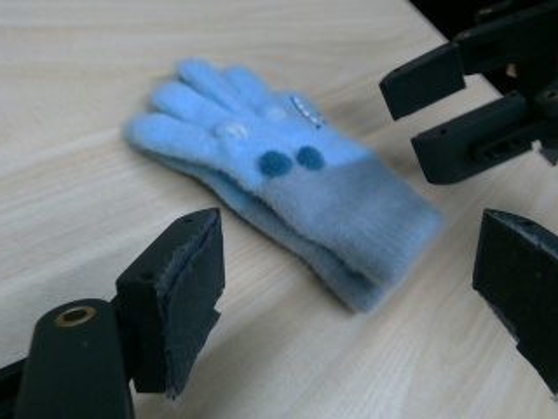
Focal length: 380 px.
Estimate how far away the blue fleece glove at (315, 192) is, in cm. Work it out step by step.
Real size ≈ 12.6 cm
Edges: (167, 82), (411, 263)
Apparent size = √((411 − 167)² + (263 − 82)²) = 304 px
Depth = focal length × real size ÷ apparent size = 380 × 12.6 ÷ 304 = 15.8 cm
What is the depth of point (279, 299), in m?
0.145
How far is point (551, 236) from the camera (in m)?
0.080
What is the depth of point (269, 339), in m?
0.134
